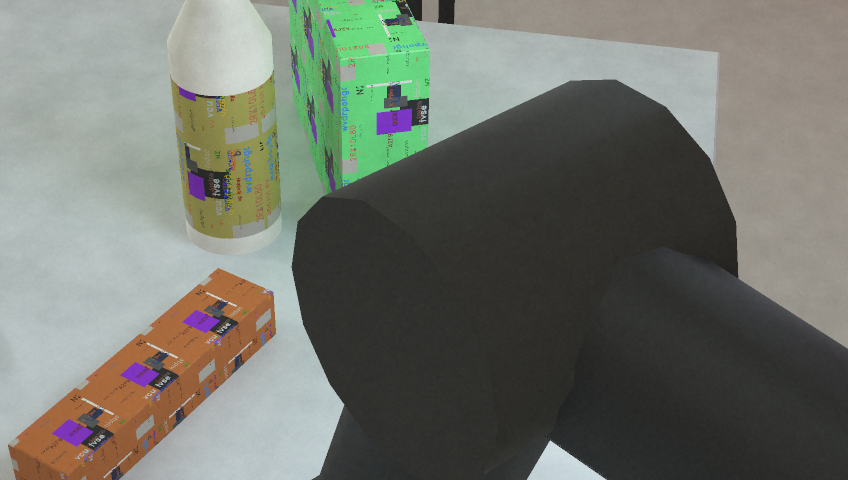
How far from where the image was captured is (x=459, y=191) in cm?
42.2

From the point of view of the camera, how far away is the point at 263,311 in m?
0.933

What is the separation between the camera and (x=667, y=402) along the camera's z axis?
1.369 feet

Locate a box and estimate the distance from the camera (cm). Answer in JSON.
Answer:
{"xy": [360, 89], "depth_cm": 94.4}

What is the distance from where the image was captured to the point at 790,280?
1.978 metres

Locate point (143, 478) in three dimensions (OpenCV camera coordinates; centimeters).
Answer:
(-16.7, 14.2, 85.4)

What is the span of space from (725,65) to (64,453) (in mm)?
1818

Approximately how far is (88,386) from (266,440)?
0.368ft

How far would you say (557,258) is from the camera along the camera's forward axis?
419 mm

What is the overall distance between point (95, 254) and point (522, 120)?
0.628m

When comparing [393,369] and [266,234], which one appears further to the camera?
[266,234]

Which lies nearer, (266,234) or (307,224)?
(307,224)

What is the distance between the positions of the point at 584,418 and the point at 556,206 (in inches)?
2.53

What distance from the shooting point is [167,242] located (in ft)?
3.397

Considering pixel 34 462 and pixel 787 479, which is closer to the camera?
pixel 787 479

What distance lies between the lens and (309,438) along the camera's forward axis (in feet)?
2.895

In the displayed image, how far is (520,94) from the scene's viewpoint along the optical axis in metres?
1.203

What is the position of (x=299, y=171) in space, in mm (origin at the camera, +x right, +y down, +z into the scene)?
(-96, -53, 1109)
